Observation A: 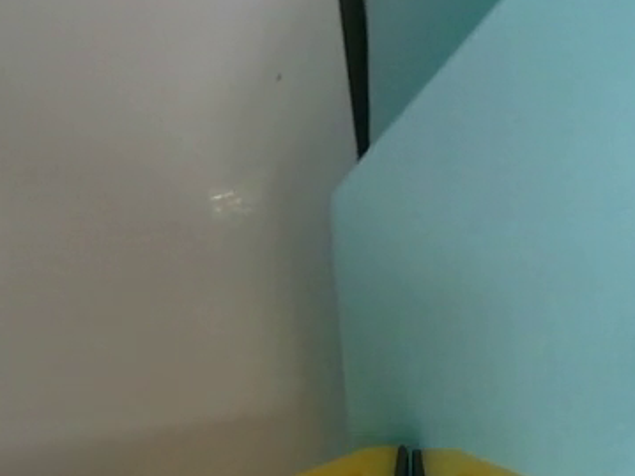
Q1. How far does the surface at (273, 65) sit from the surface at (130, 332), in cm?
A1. 4.1 cm.

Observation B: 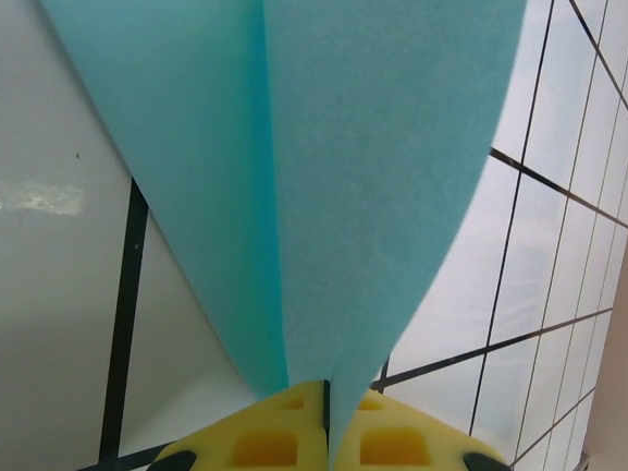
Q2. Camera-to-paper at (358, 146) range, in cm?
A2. 8.2 cm.

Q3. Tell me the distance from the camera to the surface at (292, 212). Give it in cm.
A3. 10.2 cm.

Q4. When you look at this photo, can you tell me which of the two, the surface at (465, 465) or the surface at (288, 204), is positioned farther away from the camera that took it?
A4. The surface at (288, 204).

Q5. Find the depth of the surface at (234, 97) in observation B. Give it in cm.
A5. 9.8 cm.

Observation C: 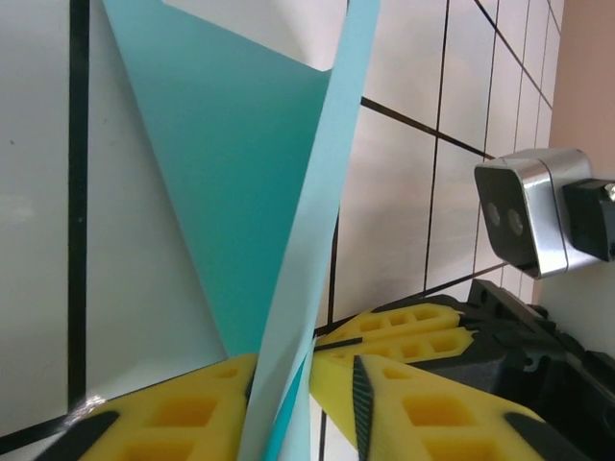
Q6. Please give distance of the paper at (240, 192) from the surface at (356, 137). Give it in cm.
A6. 7.0 cm.

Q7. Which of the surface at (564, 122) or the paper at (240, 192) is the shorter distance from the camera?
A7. The paper at (240, 192).

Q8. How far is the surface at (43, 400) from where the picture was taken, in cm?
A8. 8.4 cm.

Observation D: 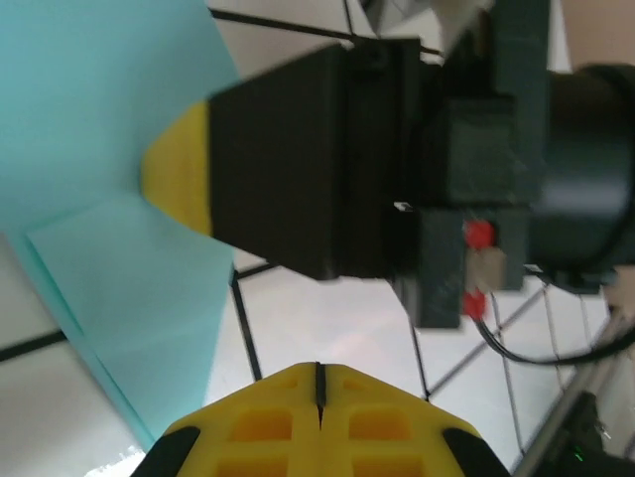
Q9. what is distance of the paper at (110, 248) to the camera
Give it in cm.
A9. 12.0 cm.

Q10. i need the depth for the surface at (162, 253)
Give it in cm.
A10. 13.1 cm.

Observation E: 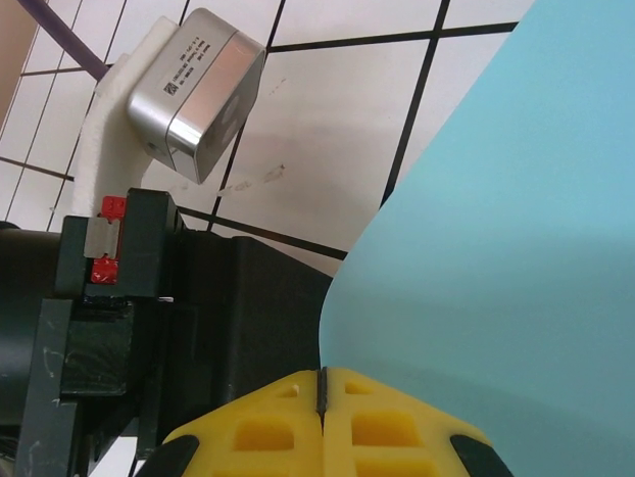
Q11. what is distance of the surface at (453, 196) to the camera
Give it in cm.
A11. 14.9 cm.

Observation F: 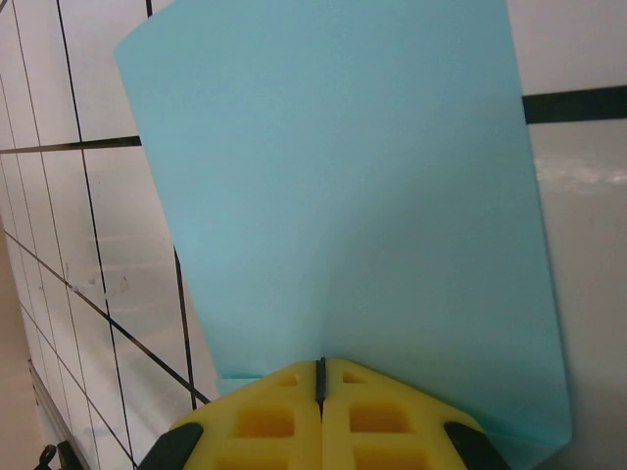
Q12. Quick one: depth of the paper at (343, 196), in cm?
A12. 8.1 cm.

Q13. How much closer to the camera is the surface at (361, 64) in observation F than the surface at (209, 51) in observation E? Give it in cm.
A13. 4.7 cm.

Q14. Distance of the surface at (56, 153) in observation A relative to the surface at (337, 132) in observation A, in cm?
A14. 3.7 cm.

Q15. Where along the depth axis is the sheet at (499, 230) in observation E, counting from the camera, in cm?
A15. 13.7 cm.

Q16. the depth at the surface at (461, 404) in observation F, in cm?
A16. 7.2 cm.

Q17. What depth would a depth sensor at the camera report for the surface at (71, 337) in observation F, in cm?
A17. 32.3 cm.

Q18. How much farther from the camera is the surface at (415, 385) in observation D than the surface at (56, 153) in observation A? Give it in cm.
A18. 12.5 cm.

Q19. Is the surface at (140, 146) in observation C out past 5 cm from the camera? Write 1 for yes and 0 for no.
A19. 1

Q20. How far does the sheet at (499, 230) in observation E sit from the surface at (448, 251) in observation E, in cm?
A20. 1.8 cm.

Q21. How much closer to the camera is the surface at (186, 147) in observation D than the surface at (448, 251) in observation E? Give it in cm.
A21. 4.2 cm.

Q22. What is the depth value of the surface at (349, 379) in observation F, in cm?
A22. 8.0 cm.

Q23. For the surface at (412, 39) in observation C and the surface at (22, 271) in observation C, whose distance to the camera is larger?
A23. The surface at (412, 39) in observation C.

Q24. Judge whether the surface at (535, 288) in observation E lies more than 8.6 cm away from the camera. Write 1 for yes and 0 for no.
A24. 1

